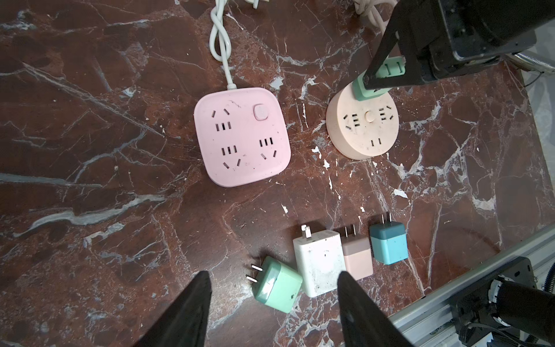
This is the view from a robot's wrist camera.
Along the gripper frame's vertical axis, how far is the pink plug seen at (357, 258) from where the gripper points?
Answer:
Move the gripper 4.4 inches down.
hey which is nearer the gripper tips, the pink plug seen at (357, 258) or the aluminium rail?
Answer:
The answer is the pink plug.
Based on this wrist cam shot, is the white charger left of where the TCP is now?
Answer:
no
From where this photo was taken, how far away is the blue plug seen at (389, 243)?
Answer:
Looks like 10.2 inches.
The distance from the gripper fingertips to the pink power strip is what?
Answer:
Around 6.0 inches, I'd say.
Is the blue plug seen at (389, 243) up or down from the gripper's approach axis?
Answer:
Shift down.
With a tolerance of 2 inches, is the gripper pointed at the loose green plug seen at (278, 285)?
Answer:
no
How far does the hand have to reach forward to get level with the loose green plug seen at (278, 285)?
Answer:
About 3.1 inches.
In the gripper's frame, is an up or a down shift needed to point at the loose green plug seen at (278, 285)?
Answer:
It's down.
